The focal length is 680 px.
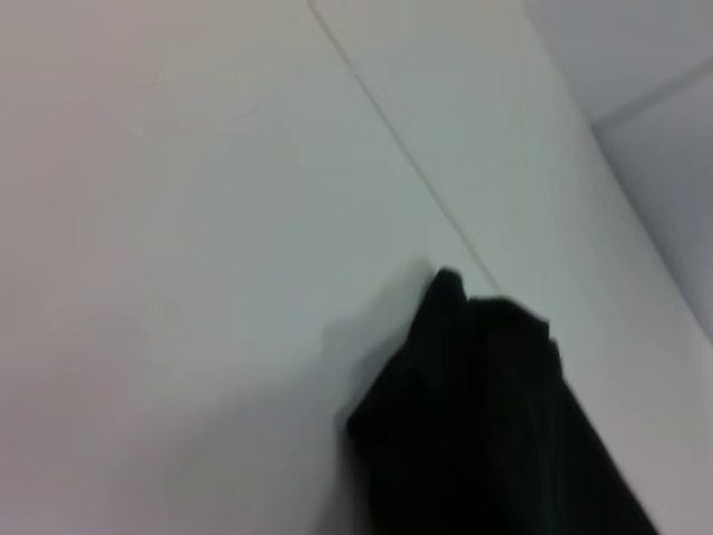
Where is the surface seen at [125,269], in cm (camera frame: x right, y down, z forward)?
(-6.2, -0.1, 19.0)

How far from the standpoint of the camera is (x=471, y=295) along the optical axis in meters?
0.382

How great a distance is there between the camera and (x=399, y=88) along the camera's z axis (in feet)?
1.364

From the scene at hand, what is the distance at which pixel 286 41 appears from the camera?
323 mm

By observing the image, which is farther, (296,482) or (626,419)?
(626,419)

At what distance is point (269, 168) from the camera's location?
10.54 inches

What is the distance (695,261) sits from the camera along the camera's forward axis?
3.167 feet

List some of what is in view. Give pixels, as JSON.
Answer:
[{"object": "shirt", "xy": [479, 424]}]

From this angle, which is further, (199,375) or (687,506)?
(687,506)

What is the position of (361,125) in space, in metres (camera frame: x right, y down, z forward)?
(0.007, -0.076, 0.353)

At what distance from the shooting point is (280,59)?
31.0 centimetres

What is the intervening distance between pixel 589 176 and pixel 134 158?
0.674 m

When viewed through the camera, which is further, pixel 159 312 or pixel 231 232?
pixel 231 232

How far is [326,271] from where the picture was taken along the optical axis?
273mm

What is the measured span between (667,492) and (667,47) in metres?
0.555

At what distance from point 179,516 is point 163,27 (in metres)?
0.170

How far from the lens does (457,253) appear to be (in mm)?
391

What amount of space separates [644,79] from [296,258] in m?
0.757
